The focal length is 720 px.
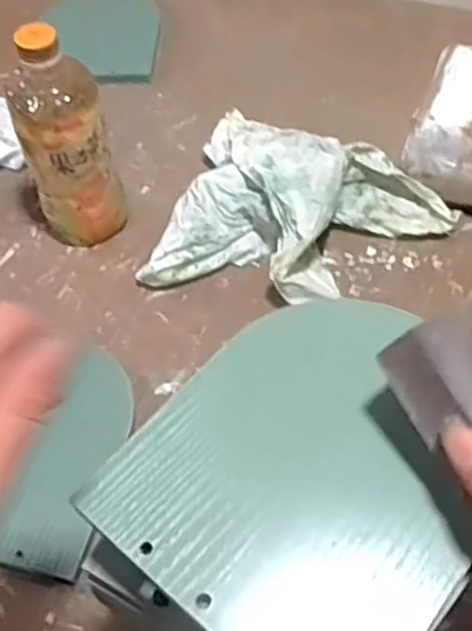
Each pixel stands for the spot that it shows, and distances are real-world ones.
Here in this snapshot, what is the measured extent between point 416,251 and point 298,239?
0.127 m

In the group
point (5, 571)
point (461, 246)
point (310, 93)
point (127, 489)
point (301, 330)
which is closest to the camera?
point (127, 489)

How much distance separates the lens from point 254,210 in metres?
0.622

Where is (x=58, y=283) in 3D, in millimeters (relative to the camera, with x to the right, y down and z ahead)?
(-156, -29, 643)

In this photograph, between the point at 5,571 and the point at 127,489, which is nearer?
the point at 127,489

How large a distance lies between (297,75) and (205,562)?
60.3 cm

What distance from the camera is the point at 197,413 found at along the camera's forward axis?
334 millimetres

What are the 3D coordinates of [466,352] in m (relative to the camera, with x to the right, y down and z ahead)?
(0.094, 0.015, 0.291)

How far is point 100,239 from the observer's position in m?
0.650

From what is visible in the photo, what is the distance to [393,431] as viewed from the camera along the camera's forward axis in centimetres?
32.5

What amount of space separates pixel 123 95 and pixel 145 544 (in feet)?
1.921

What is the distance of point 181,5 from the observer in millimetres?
876

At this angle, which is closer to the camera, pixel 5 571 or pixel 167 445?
pixel 167 445

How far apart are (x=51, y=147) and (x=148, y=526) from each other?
13.27 inches

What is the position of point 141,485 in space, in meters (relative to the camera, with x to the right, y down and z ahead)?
(-0.040, 0.073, 0.317)

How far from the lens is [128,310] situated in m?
0.624

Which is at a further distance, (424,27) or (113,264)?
(424,27)

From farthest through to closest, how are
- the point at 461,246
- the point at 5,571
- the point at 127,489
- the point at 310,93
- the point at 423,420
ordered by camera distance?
1. the point at 310,93
2. the point at 461,246
3. the point at 5,571
4. the point at 127,489
5. the point at 423,420

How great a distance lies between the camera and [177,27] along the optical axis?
845 millimetres

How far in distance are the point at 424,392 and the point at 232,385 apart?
95 millimetres

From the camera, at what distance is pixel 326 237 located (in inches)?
25.37

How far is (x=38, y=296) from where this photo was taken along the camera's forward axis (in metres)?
0.641

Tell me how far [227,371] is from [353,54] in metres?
0.553
